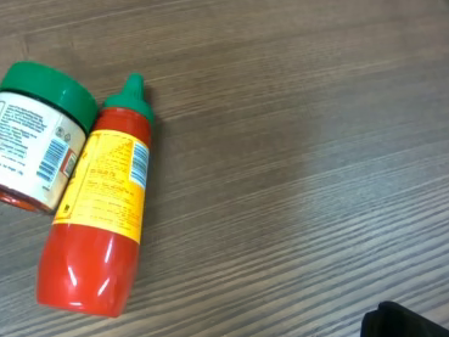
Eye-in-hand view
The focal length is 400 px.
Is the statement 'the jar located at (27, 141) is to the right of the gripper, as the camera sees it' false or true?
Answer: false
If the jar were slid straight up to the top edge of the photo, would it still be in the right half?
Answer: no
